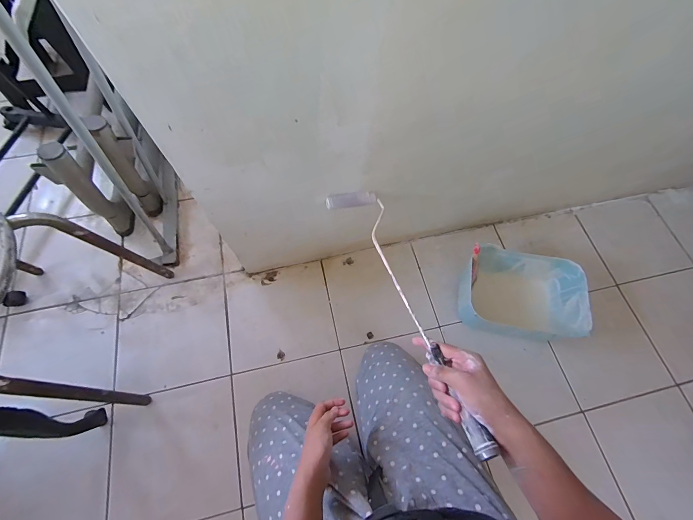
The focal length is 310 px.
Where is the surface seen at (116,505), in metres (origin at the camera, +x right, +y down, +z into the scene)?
(-0.552, 0.589, 0.744)

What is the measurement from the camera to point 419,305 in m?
1.002

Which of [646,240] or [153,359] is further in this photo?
[646,240]

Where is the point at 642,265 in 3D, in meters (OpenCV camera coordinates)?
(1.030, 0.019, 1.079)

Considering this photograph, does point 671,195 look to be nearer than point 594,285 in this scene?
No

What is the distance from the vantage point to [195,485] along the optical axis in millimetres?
774

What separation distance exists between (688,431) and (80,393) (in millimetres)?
1526

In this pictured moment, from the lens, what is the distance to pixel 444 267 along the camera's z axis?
1003 mm

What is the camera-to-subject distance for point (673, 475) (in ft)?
2.780

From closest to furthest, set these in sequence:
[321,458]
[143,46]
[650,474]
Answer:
1. [143,46]
2. [321,458]
3. [650,474]

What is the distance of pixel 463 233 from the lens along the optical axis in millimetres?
1074

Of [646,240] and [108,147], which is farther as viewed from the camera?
[646,240]

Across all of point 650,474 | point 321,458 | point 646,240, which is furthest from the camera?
point 646,240

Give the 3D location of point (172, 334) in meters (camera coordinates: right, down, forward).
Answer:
(-0.499, 0.214, 0.890)

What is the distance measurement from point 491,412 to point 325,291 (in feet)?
2.120

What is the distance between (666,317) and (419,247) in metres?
0.867

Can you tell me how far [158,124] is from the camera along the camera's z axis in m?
0.442

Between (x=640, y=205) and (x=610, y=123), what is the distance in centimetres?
38.6

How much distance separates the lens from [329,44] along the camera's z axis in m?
0.405

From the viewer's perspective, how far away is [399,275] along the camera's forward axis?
1.028 metres

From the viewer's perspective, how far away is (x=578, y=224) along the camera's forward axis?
1.103 meters

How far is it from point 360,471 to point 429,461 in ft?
0.433

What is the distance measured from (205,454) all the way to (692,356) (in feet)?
4.940
